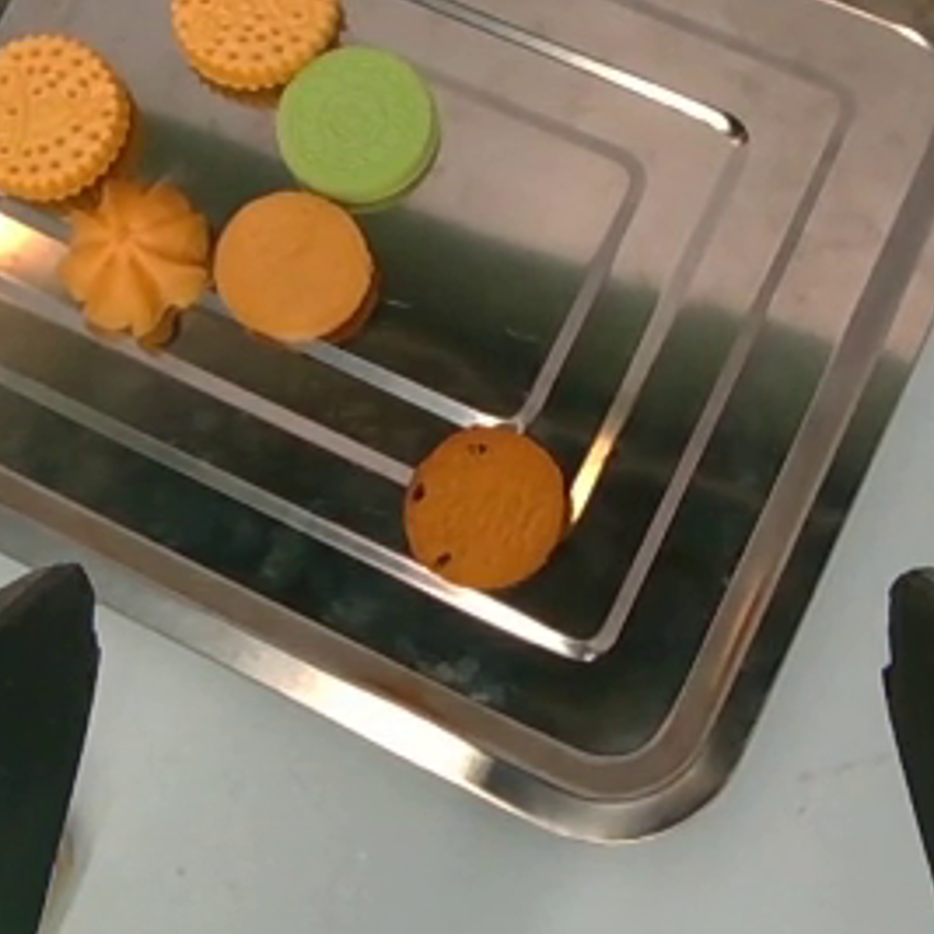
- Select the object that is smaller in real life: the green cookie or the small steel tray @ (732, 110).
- The green cookie.
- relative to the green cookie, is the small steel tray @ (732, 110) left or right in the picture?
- Right.
